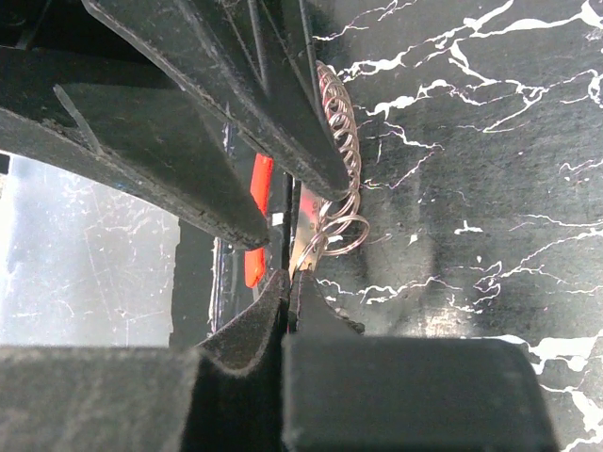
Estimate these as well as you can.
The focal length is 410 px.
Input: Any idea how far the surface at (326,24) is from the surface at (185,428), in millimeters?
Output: 349
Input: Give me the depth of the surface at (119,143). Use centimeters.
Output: 11.5
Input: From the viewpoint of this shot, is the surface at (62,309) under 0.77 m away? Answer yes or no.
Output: Yes.
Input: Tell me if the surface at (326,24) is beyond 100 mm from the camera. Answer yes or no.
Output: Yes.
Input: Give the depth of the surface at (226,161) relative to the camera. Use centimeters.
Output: 14.4
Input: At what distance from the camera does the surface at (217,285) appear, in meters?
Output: 0.352
